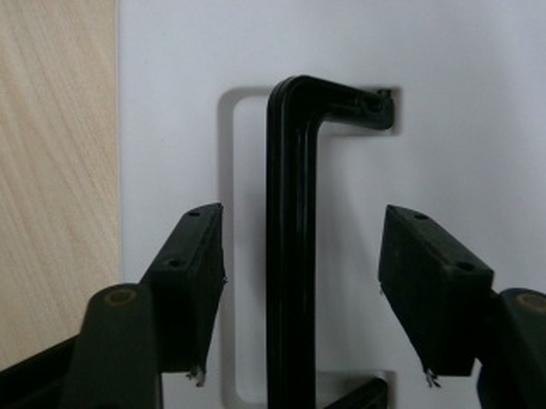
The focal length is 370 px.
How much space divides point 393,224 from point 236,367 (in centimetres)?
7.6

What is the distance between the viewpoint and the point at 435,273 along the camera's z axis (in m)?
0.073

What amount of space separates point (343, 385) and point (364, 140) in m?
0.082

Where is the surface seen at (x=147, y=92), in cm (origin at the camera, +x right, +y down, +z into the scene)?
(-4.0, -3.6, 11.7)

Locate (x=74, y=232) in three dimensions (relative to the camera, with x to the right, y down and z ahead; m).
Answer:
(-0.081, 0.011, 0.148)

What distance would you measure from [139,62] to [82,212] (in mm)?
67

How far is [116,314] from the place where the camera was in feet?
0.205

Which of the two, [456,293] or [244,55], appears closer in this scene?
[456,293]

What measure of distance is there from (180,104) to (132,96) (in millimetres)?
16

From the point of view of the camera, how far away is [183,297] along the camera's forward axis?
0.070 meters

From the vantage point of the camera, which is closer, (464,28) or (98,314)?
(98,314)

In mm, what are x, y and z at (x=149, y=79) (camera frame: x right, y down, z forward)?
(-39, -40, 117)

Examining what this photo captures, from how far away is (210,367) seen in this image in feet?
0.408

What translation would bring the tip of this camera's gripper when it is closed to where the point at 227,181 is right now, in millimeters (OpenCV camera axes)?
(-21, -16, 8)

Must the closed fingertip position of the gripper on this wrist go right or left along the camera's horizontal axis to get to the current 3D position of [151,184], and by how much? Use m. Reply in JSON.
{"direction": "left", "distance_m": 0.046}

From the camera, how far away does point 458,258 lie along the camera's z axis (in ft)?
0.239

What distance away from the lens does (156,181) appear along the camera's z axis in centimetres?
12.0

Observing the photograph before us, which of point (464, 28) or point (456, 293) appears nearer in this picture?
point (456, 293)

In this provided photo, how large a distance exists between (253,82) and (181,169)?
3.6 cm

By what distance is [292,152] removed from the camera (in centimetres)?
9.5

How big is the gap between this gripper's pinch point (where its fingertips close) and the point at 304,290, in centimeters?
2.4

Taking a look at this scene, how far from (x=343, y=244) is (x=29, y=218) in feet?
0.409

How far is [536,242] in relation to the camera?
4.84 inches

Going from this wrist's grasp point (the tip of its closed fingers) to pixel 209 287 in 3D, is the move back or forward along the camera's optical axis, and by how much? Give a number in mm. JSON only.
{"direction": "back", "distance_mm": 31}

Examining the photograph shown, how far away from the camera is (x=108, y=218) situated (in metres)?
0.148
